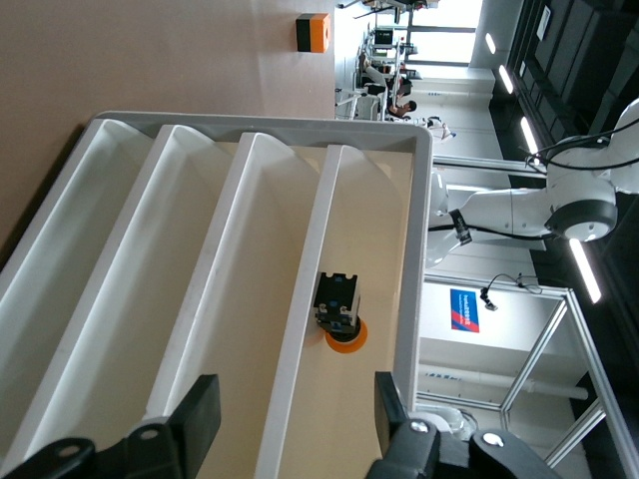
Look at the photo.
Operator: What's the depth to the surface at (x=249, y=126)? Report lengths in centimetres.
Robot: Depth: 30.2 cm.
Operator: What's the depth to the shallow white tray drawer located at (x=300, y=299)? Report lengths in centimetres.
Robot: Depth: 24.2 cm.
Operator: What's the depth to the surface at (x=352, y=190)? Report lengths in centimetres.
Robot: Depth: 32.7 cm.
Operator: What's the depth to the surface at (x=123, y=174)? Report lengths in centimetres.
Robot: Depth: 31.7 cm.
